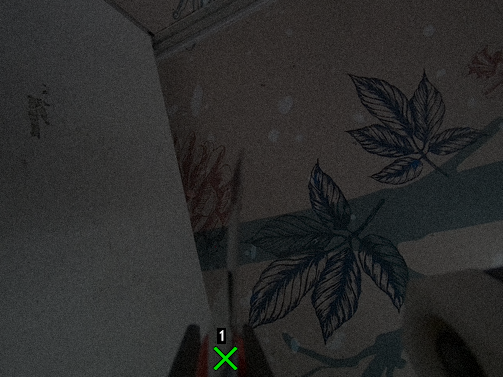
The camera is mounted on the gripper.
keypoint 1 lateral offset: right by 0.3 centimeters
